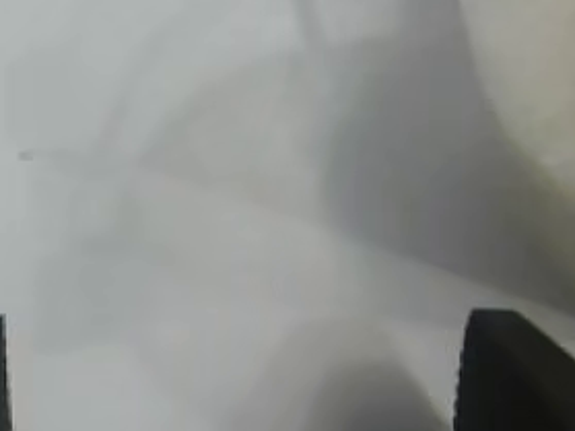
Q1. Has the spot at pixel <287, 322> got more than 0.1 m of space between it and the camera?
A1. Yes.

